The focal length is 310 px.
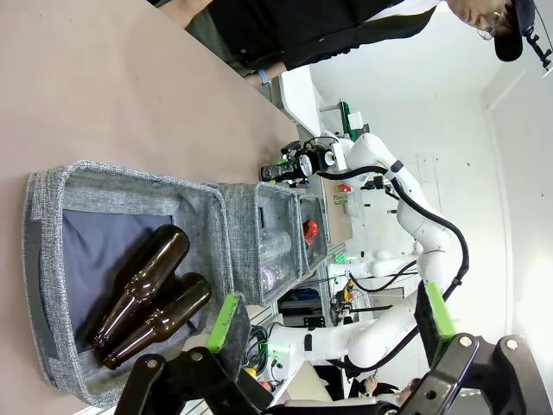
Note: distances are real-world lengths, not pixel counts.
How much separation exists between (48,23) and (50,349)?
1.194 feet

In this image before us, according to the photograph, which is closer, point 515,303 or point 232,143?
point 232,143

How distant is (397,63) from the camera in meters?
2.540

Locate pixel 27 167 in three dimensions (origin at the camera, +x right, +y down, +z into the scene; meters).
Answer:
(-0.256, -0.046, 0.247)

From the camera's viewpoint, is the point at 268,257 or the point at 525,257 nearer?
the point at 268,257

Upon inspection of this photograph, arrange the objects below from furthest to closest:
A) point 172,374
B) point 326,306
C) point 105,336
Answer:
point 326,306 → point 105,336 → point 172,374

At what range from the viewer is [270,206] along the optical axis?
77.5 cm

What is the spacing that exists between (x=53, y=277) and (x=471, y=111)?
3.737 meters

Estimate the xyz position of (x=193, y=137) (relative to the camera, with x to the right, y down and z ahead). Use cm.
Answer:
(-15.2, -13.8, 55.4)

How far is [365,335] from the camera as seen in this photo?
87.1 centimetres

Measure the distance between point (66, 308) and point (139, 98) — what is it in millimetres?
332

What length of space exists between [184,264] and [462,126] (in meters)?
3.439

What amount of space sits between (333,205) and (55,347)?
2.149 m

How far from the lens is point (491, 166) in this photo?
277.4cm

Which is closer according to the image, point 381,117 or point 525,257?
point 525,257

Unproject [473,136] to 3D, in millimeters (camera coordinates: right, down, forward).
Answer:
(2145, -825, 2867)

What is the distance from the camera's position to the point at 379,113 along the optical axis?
10.891 ft

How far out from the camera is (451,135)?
9.764 ft

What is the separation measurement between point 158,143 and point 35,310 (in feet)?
1.025

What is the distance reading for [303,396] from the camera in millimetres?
1064

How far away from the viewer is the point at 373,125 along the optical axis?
3345mm

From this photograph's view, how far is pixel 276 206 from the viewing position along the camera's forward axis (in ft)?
2.573

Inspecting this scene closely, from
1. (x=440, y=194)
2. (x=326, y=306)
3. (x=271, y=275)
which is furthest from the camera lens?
(x=440, y=194)
